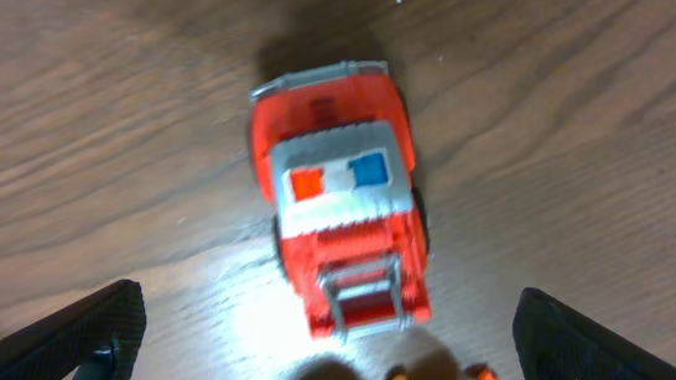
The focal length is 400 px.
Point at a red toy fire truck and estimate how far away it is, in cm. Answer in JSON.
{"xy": [333, 151], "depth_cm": 11.7}
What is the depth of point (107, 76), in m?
0.175
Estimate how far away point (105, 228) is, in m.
0.191
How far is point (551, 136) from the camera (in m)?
0.184
